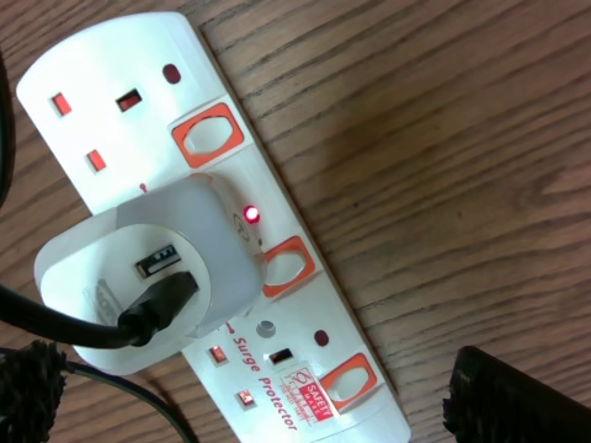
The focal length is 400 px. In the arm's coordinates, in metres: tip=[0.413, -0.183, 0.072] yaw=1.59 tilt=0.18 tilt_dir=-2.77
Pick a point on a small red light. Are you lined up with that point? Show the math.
Small red light: at (253, 214)
Going straight down, the gripper lands at: (269, 276)
Offset right in the picture ≈ -0.007 m
Offset up in the picture ≈ 0.023 m
Picture right, in the arm's axes = (cos(yaw), sin(yaw)) = (cos(1.59), sin(1.59)) = (-0.019, 1.000)
Picture up, in the arm's axes = (-sin(yaw), cos(yaw)) = (-1.000, -0.019)
Move = offset right × picture right + offset up × picture up = -0.007 × (-0.019, 1.000) + 0.023 × (-1.000, -0.019) = (-0.023, -0.007) m
Target = tip + move = (0.413, -0.183) + (-0.023, -0.007) = (0.390, -0.190) m
Length of the move = √((-0.023)² + (-0.007)²) = 0.024 m
Lined up (within 0.02 m)? 0.024 ≥ 0.02, so no
